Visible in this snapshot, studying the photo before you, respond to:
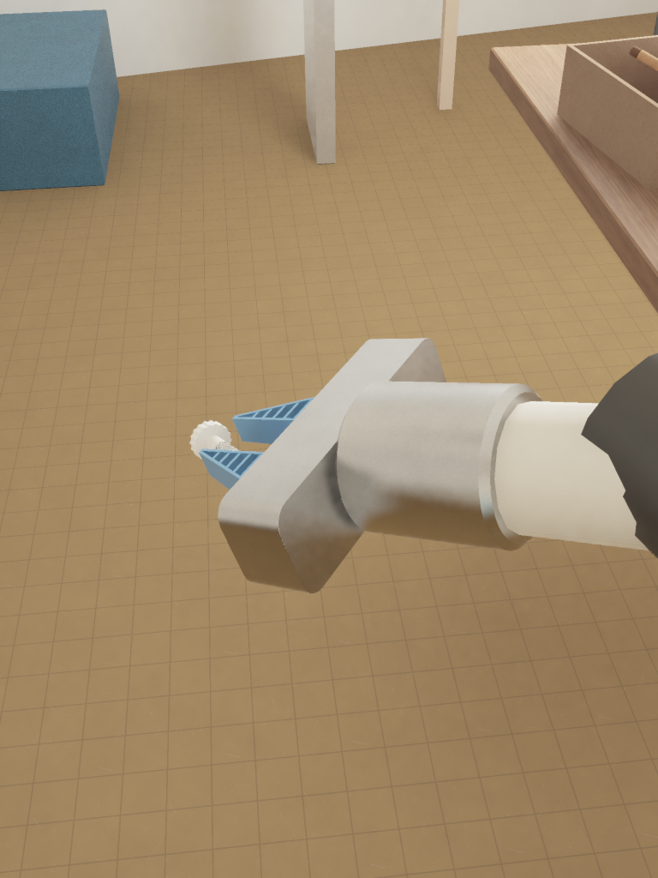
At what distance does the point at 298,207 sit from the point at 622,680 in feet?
4.881

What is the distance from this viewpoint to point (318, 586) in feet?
1.224

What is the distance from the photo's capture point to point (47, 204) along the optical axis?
2401mm

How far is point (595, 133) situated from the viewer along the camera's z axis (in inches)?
39.18

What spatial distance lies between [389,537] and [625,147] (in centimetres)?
73.1

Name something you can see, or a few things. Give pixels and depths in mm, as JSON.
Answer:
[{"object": "bolt", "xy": [211, 437], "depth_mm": 454}]

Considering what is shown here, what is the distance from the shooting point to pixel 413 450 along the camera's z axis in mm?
353

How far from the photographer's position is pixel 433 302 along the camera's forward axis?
6.643 ft

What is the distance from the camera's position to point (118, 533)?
4.946ft

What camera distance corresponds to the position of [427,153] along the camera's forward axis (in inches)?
102.79

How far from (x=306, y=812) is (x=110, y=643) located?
0.377m

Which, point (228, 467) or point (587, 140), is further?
point (587, 140)

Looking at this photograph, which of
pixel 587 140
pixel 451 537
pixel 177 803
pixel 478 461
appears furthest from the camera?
pixel 177 803

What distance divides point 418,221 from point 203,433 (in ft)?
6.383

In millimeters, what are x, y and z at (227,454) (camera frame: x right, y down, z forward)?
(-45, 7, 428)

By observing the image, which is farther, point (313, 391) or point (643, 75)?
point (313, 391)

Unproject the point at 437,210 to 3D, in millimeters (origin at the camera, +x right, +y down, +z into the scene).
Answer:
(266, -561, 2351)

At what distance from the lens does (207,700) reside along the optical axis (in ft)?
4.157
